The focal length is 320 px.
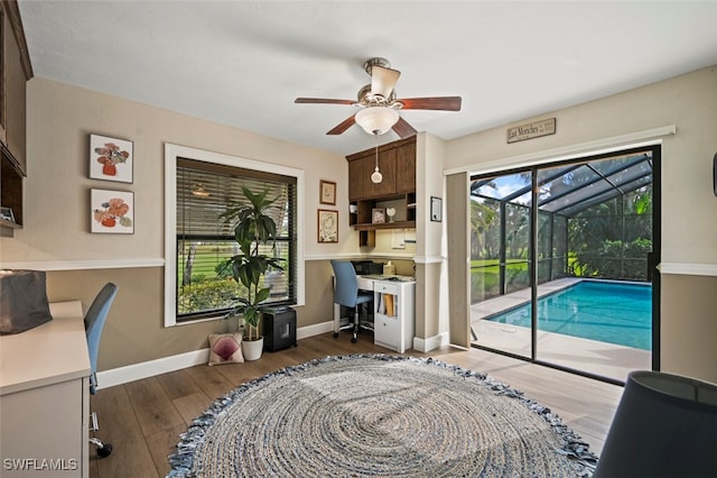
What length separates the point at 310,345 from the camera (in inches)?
150

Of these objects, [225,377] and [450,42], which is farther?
[225,377]

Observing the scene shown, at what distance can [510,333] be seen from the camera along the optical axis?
4.11 m

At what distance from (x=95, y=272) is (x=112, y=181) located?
0.78 metres

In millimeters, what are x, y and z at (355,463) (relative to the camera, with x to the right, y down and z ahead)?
(-16, 1251, 1782)

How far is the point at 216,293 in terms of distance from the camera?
3480 millimetres

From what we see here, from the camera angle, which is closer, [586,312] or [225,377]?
[225,377]

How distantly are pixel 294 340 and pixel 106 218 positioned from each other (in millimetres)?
2177

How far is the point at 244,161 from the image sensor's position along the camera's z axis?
3.57 m

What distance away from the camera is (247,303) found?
3.38 metres

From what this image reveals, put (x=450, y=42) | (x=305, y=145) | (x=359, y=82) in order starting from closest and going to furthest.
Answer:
(x=450, y=42) < (x=359, y=82) < (x=305, y=145)

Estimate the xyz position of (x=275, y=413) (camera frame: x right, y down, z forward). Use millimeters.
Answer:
(-594, 1239, 2277)

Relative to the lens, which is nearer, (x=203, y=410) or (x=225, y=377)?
(x=203, y=410)

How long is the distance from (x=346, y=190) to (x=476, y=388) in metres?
3.00

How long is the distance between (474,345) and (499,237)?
53.1 inches

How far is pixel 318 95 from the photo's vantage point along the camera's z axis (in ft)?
8.96

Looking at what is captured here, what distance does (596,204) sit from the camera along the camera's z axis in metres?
3.39

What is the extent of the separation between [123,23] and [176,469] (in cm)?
253

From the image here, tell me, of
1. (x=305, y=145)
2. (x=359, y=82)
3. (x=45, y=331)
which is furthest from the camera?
(x=305, y=145)

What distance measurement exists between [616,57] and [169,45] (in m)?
2.96

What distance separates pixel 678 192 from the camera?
239cm

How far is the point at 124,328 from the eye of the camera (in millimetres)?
2814

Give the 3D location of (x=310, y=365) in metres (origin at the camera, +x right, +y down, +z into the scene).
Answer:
(-0.47, 1.24, 3.14)
